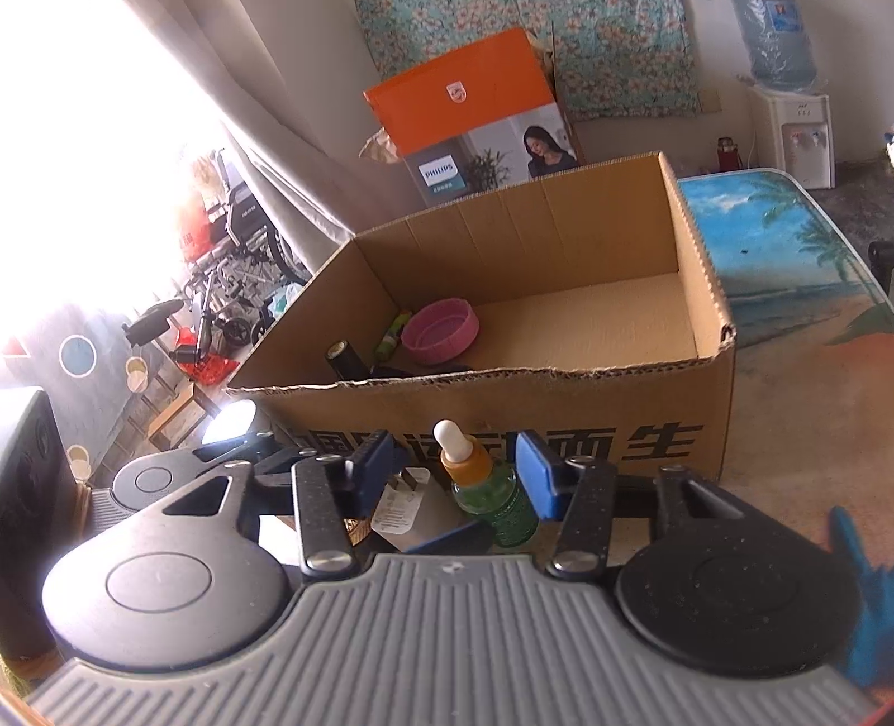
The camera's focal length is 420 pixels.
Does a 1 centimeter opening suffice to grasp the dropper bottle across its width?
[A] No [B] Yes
A
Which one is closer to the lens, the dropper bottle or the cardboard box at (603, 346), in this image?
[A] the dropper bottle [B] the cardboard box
A
